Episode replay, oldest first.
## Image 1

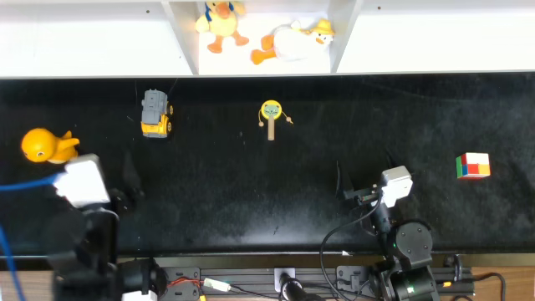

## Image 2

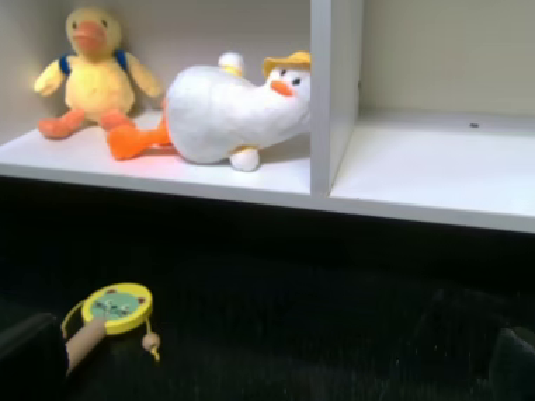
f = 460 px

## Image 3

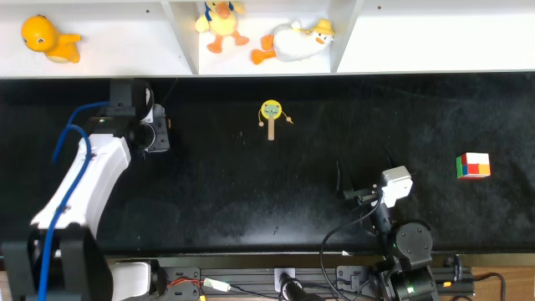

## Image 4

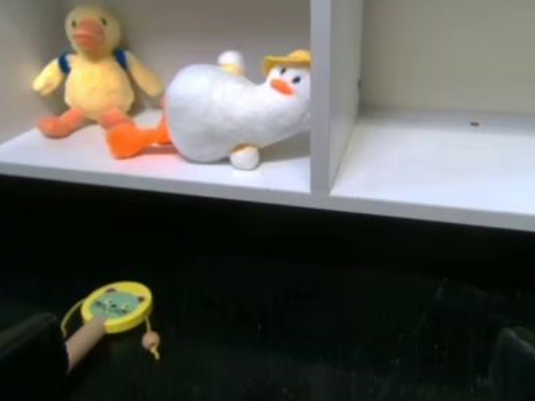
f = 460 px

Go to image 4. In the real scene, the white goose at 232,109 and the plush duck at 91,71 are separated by 0.185 meters, point to point.
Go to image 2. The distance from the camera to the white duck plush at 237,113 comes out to 0.338 meters.
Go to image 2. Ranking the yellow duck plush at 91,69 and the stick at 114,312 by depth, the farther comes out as the yellow duck plush.
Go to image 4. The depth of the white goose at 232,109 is 0.338 meters.
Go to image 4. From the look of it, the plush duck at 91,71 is 0.442 meters from the camera.
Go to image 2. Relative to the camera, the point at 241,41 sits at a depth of 0.459 meters.
